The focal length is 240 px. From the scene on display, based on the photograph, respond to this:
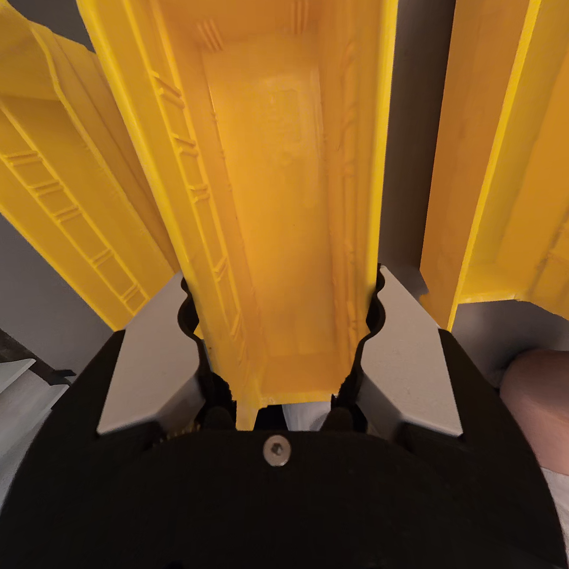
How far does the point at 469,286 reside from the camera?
25.2cm

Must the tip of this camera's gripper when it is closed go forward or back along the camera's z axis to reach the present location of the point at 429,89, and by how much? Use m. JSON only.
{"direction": "forward", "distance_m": 0.039}

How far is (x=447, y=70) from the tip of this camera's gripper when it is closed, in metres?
0.196

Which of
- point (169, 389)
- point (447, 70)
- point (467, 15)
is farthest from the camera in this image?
point (447, 70)

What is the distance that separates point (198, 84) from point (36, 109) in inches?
6.60

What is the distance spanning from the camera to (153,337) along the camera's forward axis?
0.083 m

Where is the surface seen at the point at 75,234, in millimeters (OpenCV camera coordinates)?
(-193, -46, 220)

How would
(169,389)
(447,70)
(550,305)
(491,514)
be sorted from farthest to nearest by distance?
(550,305) → (447,70) → (169,389) → (491,514)

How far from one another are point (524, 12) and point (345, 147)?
8.6 centimetres

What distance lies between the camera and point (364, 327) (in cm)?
13.5

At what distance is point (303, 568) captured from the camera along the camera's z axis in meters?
0.037

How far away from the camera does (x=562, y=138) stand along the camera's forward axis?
184mm

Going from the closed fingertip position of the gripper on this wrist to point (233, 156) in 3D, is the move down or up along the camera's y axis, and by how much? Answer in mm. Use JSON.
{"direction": "up", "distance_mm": 80}

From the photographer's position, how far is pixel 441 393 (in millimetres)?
65

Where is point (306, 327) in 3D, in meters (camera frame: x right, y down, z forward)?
(0.023, 0.045, 0.251)

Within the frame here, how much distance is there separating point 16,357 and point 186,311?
9.054 feet

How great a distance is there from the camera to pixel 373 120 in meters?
0.092

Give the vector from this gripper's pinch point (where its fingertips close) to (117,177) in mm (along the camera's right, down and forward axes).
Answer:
(-111, -57, 6)

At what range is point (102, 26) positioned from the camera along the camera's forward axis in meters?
0.080

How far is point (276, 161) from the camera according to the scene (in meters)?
0.177

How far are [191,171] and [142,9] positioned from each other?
62 millimetres

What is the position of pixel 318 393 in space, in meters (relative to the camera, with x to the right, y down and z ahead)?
(0.032, 0.102, 0.223)

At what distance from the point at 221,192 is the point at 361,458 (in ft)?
0.537

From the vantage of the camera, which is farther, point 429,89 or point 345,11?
point 429,89

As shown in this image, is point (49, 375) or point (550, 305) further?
point (49, 375)

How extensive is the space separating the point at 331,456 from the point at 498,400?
49 mm

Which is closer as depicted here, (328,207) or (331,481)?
(331,481)
